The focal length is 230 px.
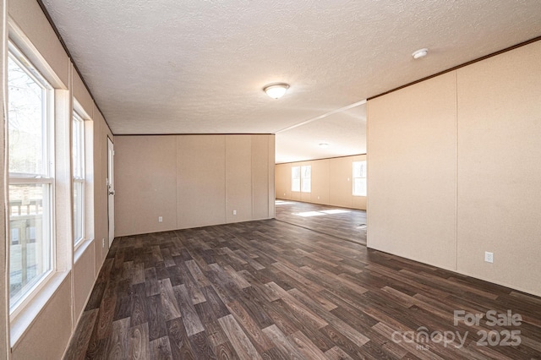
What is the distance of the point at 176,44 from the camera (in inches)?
81.3

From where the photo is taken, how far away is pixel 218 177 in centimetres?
614

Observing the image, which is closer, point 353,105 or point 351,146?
point 353,105

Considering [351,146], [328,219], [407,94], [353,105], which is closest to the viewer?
[407,94]

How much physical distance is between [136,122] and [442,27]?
189 inches

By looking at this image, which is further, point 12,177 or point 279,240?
point 279,240

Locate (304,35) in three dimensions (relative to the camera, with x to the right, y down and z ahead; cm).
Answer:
(30, -126, 202)

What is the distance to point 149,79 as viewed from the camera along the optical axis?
2730 mm

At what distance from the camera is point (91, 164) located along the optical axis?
9.18 feet

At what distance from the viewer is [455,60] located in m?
2.58

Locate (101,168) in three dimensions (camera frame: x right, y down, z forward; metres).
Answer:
(-2.53, -0.17, 3.47)

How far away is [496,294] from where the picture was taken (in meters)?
2.33

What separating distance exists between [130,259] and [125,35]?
3121mm

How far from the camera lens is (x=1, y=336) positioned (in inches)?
37.0

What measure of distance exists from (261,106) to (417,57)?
7.71 ft

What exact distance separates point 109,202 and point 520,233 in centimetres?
600

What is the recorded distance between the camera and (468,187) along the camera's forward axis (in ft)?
8.93

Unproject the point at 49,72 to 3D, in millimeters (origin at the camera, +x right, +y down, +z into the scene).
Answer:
(-1531, -747, 1601)

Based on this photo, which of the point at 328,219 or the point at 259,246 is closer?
the point at 259,246

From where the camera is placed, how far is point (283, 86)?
3020 millimetres

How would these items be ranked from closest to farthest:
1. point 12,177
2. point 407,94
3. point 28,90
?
1. point 12,177
2. point 28,90
3. point 407,94

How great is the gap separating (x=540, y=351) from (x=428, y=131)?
2.36m

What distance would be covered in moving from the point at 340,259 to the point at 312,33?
2.90 m
